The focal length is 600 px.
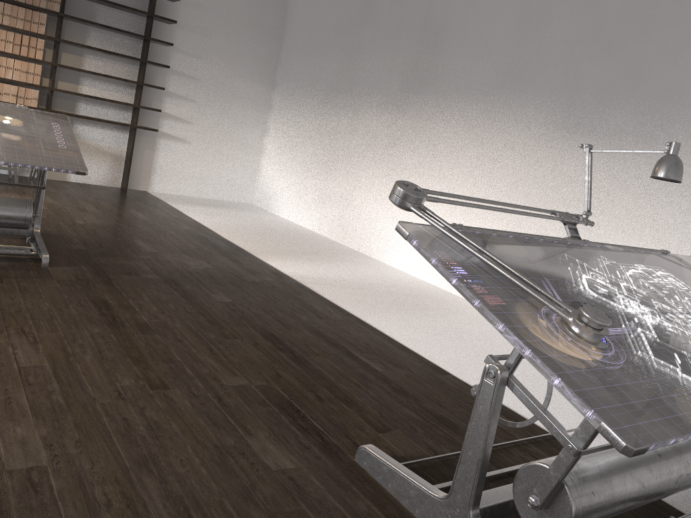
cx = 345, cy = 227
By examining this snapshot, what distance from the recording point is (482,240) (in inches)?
79.5

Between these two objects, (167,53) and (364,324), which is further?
(167,53)

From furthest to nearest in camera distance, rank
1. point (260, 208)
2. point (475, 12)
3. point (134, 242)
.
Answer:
point (260, 208), point (475, 12), point (134, 242)

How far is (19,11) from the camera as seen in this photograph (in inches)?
251

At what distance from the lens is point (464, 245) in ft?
6.05

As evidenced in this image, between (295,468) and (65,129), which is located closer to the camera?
(295,468)

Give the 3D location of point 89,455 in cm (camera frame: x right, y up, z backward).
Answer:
(-81, -72, -188)

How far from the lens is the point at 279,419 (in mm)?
2369

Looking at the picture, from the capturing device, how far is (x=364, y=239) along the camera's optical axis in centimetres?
652

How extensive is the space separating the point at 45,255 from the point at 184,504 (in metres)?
2.50

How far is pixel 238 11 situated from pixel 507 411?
6681mm

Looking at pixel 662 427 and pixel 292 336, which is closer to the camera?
pixel 662 427

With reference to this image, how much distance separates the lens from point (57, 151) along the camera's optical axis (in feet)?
12.5

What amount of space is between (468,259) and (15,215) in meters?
3.10

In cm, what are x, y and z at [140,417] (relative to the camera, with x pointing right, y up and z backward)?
(-75, -69, -217)

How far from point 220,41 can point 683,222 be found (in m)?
6.10

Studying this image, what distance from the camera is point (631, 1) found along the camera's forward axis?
14.0ft

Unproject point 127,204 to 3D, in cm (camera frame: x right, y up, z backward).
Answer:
(-239, 26, -656)

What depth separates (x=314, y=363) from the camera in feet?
9.94

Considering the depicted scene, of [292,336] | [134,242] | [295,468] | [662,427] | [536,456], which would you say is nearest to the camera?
[662,427]

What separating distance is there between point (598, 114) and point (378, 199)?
8.36ft

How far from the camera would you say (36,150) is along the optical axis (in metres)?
3.71

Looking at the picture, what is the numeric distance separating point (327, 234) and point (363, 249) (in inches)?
28.4
